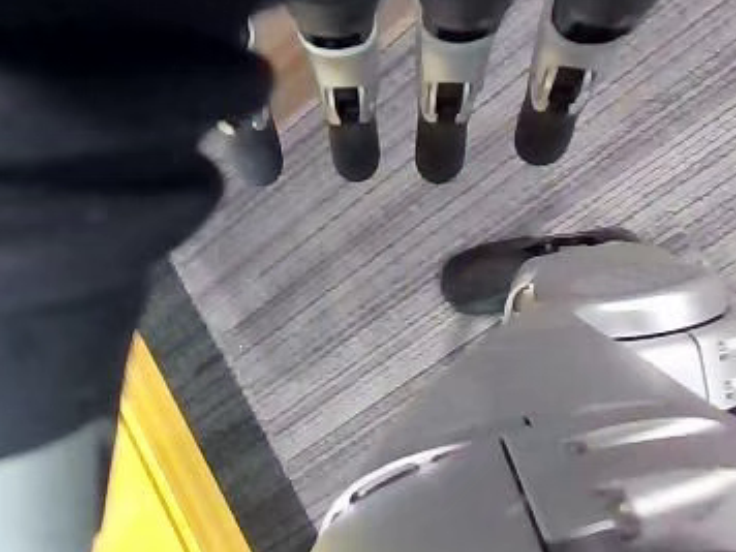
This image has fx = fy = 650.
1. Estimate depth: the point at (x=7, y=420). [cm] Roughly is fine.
7 centimetres
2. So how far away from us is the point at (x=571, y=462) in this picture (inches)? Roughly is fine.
6 inches
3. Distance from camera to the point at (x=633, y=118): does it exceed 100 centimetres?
no
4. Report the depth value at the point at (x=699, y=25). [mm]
592 millimetres
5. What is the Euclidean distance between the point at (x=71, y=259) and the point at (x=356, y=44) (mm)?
125 millimetres
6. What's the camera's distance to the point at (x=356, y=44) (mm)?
169 millimetres
